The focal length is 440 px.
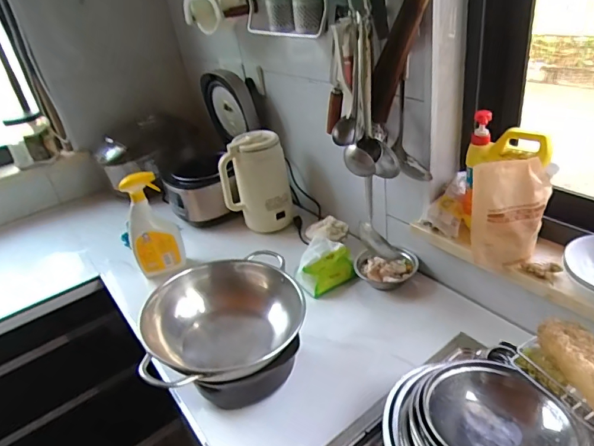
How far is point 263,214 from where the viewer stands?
127.7 centimetres

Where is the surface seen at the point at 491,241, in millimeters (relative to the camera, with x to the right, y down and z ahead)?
(350, 32, 770)

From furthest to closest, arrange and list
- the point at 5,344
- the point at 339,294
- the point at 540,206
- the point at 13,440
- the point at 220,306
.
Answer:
the point at 13,440 → the point at 5,344 → the point at 339,294 → the point at 220,306 → the point at 540,206

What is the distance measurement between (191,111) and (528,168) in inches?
65.02

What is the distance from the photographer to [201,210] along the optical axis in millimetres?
1382

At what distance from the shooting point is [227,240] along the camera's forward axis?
57.13 inches

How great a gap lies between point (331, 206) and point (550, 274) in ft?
2.112

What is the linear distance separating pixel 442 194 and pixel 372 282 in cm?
25.8

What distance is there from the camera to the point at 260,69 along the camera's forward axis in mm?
1286

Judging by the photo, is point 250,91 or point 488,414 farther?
point 250,91

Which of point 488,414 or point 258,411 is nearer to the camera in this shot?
point 488,414

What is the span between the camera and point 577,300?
71.0cm

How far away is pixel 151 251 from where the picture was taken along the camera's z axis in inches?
45.51

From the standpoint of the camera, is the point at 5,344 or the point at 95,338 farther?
the point at 95,338

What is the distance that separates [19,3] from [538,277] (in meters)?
1.689

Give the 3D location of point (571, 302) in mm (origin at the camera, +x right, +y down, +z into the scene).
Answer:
(464, 134, 719)

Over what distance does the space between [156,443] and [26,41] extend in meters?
1.486

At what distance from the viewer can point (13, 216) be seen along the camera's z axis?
1.586m

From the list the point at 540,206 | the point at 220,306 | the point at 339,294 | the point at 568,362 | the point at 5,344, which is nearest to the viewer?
the point at 568,362

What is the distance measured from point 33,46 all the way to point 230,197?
0.964 metres

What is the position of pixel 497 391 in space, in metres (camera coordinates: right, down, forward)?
(0.296, 0.248, 0.631)

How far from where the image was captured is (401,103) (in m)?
0.818

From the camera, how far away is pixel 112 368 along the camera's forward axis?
1440mm
